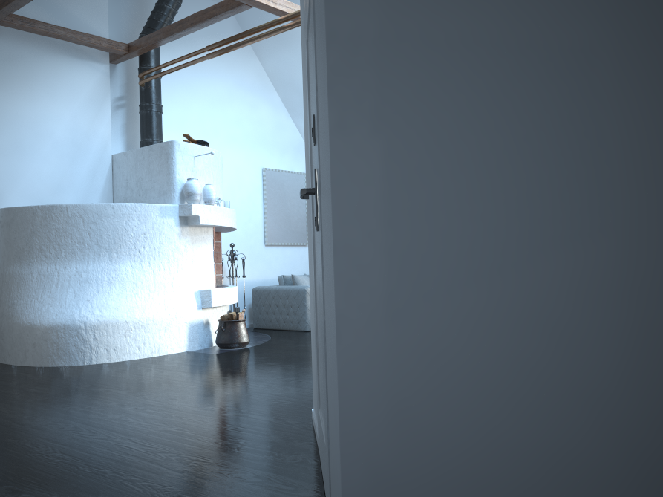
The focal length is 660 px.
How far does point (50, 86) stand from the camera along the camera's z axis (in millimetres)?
7366

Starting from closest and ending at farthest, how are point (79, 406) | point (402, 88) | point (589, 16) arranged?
point (589, 16), point (402, 88), point (79, 406)

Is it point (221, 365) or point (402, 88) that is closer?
point (402, 88)

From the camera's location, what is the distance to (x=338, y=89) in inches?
61.9

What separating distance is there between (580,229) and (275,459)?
7.00ft

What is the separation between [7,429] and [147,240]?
3.41 m

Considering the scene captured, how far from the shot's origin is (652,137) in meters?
1.13

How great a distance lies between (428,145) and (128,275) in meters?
5.79

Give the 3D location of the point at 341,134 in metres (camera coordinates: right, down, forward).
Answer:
(0.02, -0.27, 1.57)

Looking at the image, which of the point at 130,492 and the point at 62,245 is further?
the point at 62,245

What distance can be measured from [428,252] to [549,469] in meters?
0.48

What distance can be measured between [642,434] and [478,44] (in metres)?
0.79

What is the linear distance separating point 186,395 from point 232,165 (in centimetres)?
559

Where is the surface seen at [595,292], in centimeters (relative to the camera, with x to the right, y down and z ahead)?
(47, 8, 119)

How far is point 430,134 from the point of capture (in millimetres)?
1407

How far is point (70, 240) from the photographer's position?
6.65 metres

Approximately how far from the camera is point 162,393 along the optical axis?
4.66m

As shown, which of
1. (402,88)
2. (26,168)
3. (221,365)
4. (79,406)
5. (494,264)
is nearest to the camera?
(494,264)

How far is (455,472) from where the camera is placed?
1.37 metres

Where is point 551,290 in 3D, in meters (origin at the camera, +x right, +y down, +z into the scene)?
(0.41, 0.08, 1.24)

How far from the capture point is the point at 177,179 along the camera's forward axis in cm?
720

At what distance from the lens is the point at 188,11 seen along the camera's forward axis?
9.14 m

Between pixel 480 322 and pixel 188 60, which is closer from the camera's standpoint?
pixel 480 322
